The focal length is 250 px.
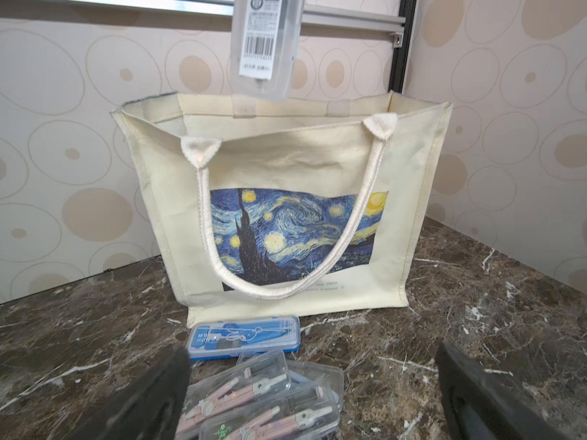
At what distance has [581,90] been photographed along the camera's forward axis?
1.304 feet

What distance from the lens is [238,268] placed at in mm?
347

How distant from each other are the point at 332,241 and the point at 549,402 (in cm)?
31.8

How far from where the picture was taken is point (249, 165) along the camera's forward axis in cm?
27.8

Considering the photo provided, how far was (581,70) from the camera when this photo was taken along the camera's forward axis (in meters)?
0.392

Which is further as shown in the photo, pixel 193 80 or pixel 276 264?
pixel 193 80

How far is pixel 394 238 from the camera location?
359 millimetres

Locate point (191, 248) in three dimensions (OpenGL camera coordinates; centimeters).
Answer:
(-12.8, -3.4, -32.6)

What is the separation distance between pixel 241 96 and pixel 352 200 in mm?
245

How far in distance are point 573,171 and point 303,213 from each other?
0.537m

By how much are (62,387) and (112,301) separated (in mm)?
137

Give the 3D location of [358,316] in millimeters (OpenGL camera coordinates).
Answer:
(107, -146, -391)

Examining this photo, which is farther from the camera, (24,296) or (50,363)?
(24,296)

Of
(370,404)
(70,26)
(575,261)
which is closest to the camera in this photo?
(370,404)

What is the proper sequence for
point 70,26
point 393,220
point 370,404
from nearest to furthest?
point 370,404 < point 393,220 < point 70,26

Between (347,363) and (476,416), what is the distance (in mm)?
288

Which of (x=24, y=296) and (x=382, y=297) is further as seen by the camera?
(x=24, y=296)

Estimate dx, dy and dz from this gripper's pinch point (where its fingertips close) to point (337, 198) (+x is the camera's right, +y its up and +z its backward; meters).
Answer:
(0.049, 0.076, -0.210)

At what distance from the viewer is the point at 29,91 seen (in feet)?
1.322

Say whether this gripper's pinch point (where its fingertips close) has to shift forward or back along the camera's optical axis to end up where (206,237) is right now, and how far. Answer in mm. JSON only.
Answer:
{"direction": "forward", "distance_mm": 160}

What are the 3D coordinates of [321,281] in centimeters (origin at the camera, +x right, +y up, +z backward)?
(4.4, -9.0, -38.0)

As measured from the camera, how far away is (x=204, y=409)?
275mm

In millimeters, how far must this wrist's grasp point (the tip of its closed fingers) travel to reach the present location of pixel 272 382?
229

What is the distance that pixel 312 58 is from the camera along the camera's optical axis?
0.579m

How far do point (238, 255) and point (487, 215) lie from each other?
61.3 centimetres

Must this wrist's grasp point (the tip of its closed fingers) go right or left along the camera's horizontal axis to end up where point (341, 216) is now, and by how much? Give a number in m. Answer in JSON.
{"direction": "right", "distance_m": 0.058}

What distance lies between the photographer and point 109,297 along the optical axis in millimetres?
457
